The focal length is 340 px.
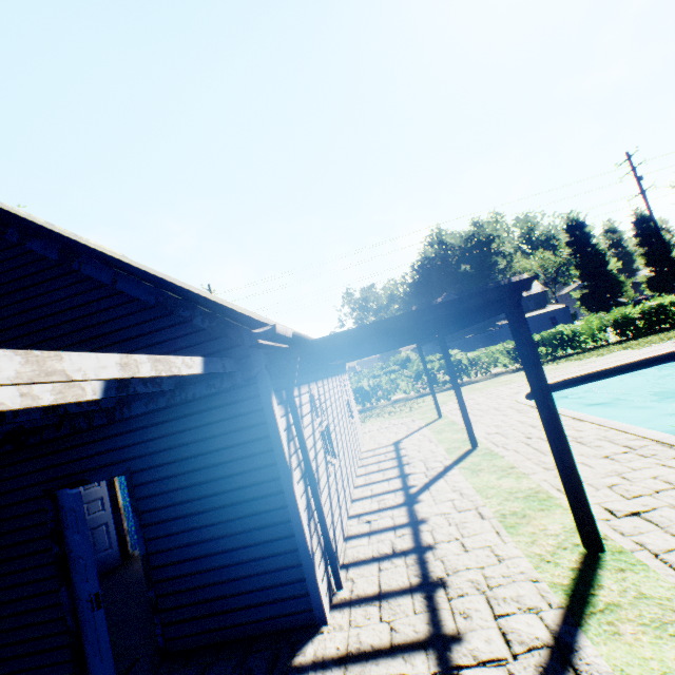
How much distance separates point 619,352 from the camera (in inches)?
661

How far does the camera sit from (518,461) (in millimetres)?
6887

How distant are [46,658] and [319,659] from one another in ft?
11.8

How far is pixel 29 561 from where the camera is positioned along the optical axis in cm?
431

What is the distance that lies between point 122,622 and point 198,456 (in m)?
3.25

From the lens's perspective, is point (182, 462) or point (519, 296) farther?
point (182, 462)

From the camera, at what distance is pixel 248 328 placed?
3686 millimetres

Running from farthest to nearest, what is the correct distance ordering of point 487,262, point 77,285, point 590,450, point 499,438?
point 487,262 → point 499,438 → point 590,450 → point 77,285

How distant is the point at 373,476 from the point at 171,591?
5.28 metres

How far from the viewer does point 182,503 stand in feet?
13.5

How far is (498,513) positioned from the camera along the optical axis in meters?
5.16

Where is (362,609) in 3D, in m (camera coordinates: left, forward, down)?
(-0.29, 3.91, 3.14)

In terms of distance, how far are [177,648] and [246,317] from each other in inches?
158

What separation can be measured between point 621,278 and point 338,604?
2151 inches

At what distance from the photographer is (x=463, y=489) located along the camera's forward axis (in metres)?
6.28

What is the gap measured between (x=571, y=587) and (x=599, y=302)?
52.8 metres

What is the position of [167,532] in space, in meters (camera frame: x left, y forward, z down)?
(2.08, 4.12, 2.38)

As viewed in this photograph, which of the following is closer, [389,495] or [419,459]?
[389,495]

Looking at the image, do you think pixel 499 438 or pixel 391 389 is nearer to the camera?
pixel 499 438

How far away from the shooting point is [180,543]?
409cm

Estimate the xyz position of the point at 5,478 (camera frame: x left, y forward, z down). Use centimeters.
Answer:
(436, 444, 185)

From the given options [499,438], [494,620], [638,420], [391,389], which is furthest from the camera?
[391,389]

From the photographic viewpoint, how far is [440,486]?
671 cm
